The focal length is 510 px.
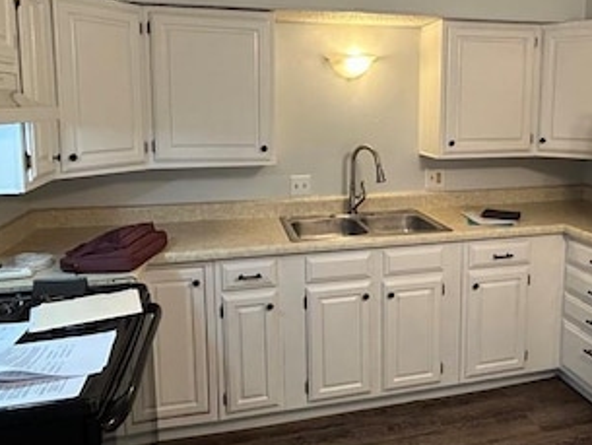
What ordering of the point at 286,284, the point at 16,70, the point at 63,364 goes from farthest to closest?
1. the point at 286,284
2. the point at 16,70
3. the point at 63,364

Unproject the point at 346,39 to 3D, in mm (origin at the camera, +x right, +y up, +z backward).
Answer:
(313, 1094, -2893)

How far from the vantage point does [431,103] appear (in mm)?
2876

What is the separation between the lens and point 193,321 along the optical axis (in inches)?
96.2

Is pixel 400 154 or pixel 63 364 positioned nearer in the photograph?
pixel 63 364

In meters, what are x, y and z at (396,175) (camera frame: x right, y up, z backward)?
(0.65, 0.30, -3.11)

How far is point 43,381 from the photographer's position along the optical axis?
1.32 meters

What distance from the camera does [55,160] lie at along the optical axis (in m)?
2.24

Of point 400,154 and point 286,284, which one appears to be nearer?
point 286,284

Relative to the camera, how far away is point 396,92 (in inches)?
119

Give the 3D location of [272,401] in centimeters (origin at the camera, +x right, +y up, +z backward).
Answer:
(-8, -84, -261)

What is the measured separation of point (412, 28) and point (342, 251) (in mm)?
1492

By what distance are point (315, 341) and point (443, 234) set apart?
828mm

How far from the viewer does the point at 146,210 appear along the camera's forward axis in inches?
115

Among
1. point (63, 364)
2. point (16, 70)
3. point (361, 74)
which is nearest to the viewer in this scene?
point (63, 364)

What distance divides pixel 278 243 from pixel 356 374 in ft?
2.59

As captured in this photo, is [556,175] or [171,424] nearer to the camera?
[171,424]

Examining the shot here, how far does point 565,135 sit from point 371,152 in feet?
3.79

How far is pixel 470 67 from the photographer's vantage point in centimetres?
275

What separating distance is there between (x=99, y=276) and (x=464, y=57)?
7.07 ft

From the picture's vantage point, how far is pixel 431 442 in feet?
8.08

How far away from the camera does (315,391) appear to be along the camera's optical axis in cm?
263

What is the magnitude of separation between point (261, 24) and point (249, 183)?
900 millimetres
